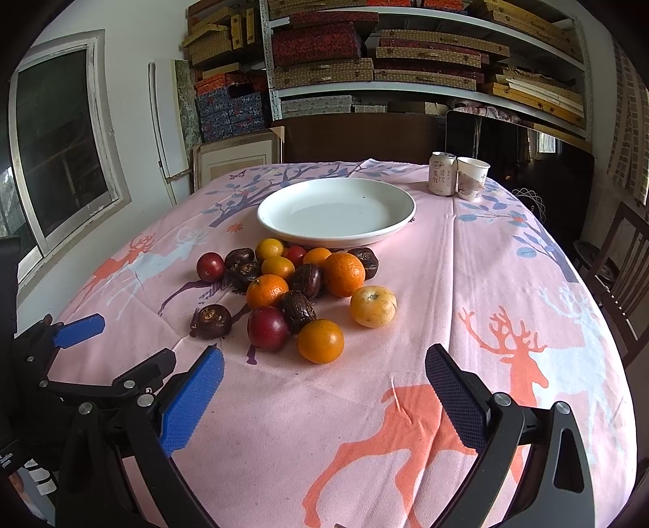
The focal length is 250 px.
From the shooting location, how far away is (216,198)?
1.839 ft

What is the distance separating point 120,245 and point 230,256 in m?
1.215

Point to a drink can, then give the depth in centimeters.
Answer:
[442, 174], 44.8 centimeters

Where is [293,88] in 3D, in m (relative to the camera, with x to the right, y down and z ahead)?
(-0.176, -1.011, 1.058)

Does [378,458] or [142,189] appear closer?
[378,458]

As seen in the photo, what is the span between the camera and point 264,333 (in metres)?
0.203

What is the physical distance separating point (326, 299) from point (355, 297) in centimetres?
4.4

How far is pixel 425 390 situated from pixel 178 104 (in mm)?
1832

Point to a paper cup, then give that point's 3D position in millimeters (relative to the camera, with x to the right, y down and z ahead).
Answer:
(471, 178), at (294, -200, 415)

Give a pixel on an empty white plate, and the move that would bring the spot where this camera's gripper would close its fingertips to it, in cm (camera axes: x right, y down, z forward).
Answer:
[337, 211], offset (1.8, -14.9, 29.3)

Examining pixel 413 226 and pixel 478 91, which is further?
pixel 478 91

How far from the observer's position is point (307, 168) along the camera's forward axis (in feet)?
2.198

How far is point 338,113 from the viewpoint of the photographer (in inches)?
43.06

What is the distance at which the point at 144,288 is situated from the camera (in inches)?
12.04

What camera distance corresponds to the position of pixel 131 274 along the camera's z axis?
0.333m

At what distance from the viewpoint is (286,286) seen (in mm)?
249

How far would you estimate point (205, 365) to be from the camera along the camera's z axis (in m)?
0.091

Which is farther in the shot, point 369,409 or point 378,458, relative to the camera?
point 369,409

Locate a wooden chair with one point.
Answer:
[625,276]

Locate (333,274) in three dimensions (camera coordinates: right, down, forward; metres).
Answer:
(0.007, -0.003, 0.247)

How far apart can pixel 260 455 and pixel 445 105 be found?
5.015 ft
